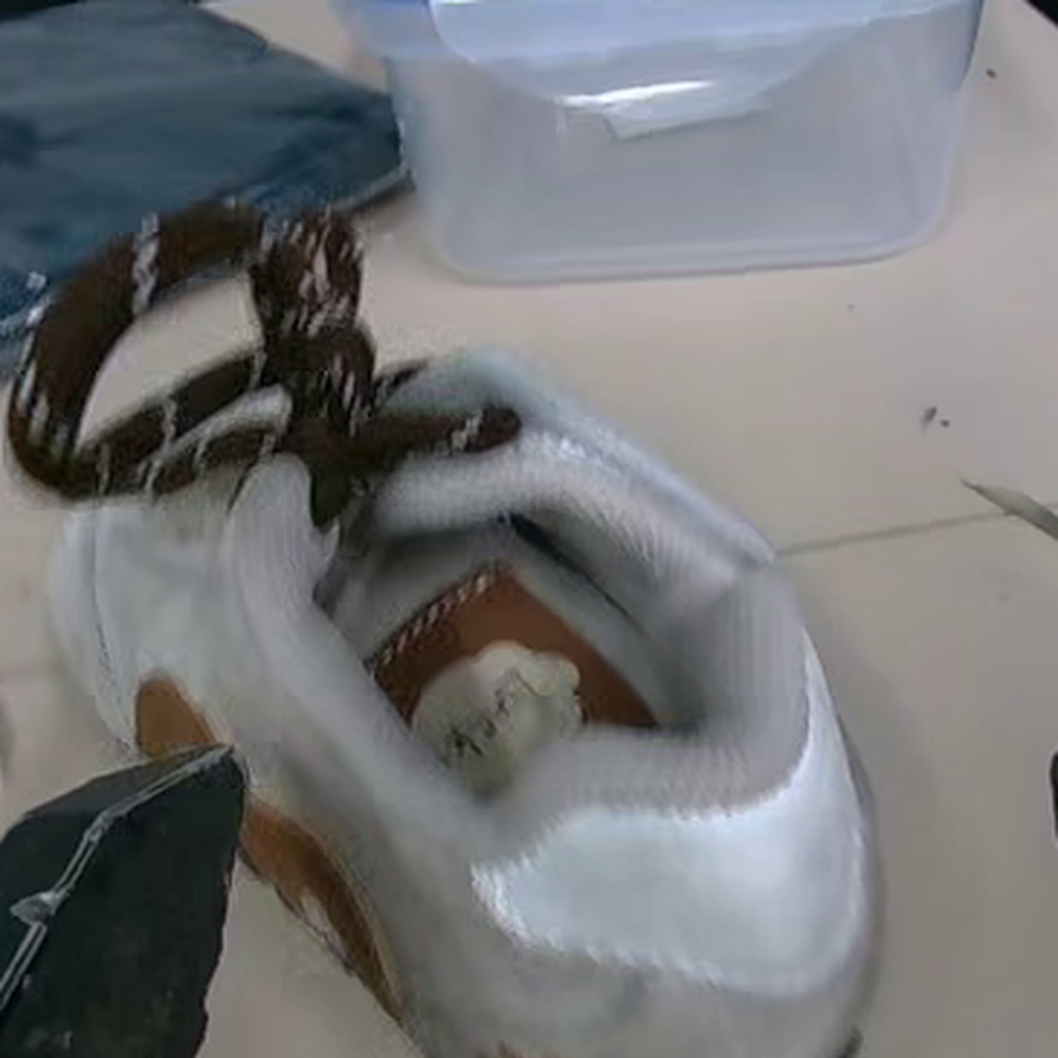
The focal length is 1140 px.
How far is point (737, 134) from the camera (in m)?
0.24
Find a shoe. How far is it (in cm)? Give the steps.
Location: (511, 676)
Endpoints: (88, 273), (845, 1057)
Apparent span = √((845 − 88)² + (1057 − 273)²) = 1090 px
Actual span ≈ 12.0 cm
Depth = focal length × actual span / apparent span = 1140 × 12.0 / 1090 = 12.6 cm
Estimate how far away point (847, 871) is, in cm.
13.2
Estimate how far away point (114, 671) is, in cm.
16.1
